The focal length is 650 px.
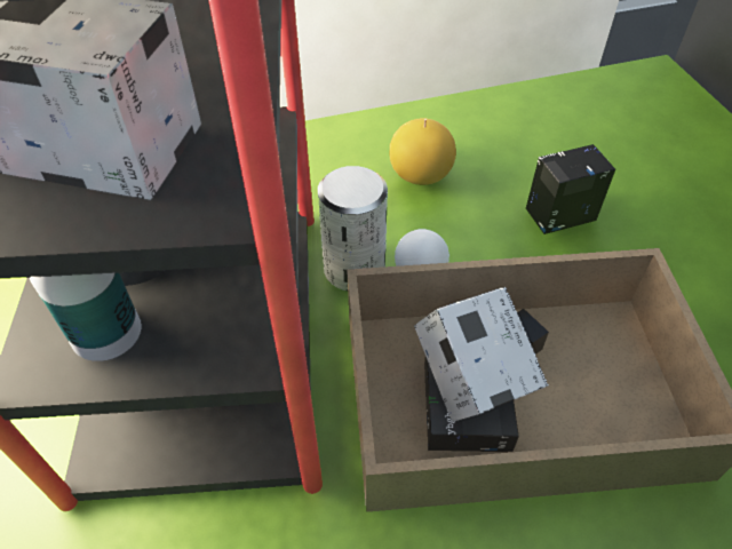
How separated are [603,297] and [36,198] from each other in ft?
1.74

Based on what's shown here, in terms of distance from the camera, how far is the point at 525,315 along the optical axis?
2.050 feet

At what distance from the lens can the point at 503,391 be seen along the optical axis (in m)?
0.52

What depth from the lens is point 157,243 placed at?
321 millimetres

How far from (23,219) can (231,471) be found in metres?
0.29

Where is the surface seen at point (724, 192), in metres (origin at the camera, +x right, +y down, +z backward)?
(0.432, -0.098, -0.783)

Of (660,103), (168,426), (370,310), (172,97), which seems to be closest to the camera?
(172,97)

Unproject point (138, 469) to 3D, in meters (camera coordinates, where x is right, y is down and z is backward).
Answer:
(-0.190, 0.163, -0.544)

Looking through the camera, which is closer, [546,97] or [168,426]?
[168,426]

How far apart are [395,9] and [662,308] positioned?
0.61 metres

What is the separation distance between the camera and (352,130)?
2.827ft

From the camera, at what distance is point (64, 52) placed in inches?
11.66

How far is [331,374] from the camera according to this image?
0.62 m

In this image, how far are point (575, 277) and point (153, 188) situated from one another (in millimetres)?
434

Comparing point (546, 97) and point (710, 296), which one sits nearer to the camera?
point (710, 296)

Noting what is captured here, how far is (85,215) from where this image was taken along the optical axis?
33.4cm

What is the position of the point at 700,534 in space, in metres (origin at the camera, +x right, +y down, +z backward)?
(0.270, 0.210, -0.525)

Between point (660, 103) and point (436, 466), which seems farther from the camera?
point (660, 103)

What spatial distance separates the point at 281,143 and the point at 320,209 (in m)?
0.07

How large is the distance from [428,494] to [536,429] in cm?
12.6

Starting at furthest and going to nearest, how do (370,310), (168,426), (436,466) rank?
(370,310)
(168,426)
(436,466)

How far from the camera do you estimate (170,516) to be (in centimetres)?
53.5

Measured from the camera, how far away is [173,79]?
340mm
